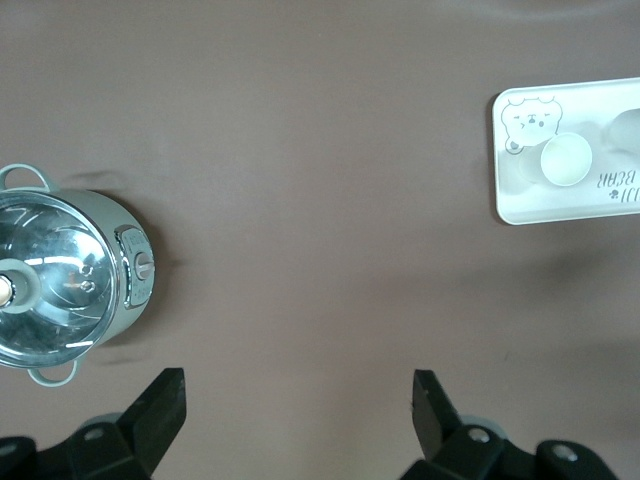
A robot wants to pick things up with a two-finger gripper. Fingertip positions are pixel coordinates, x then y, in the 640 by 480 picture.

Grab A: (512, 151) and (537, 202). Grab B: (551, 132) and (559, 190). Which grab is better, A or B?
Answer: B

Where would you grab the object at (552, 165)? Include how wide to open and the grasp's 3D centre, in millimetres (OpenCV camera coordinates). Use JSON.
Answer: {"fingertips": [[552, 132], [558, 190]], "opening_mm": 90, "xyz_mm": [362, -129, 599]}

